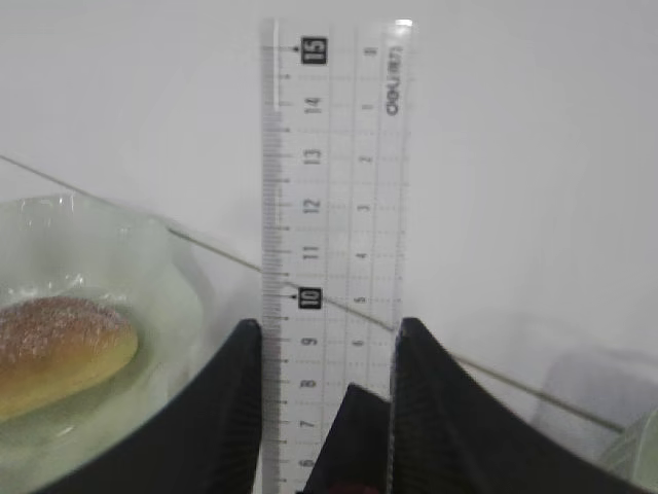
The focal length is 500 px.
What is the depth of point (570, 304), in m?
0.39
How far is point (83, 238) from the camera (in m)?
0.37
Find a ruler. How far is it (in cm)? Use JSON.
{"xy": [336, 81], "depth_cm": 10.3}
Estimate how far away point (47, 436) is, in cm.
31.7
